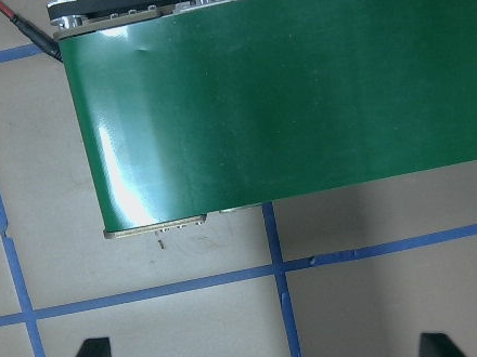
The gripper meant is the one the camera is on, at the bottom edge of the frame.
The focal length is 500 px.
What's the left-right separation from the fingertips to the black connector at x=41, y=40? Use a full sentence.
To line the gripper up with the black connector at x=41, y=40, it needs to move 16.8cm left.
After going 37cm forward, am I still short of the black connector at x=41, y=40? True or false?
False.
